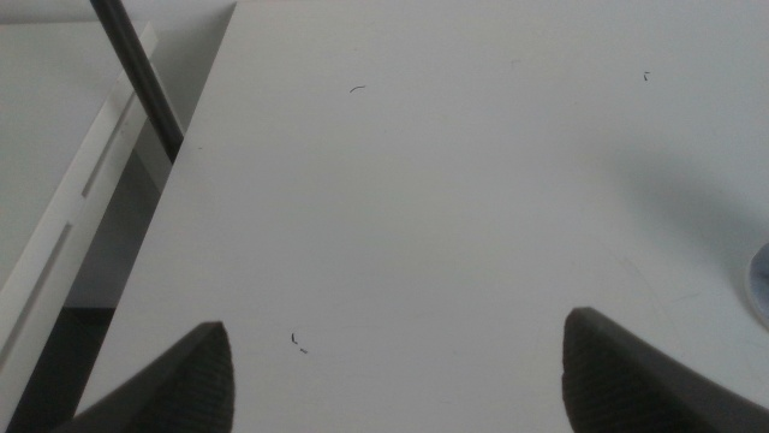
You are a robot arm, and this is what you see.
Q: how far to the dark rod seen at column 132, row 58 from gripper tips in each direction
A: Left: 0.19 m / up: 0.04 m / forward: 0.33 m
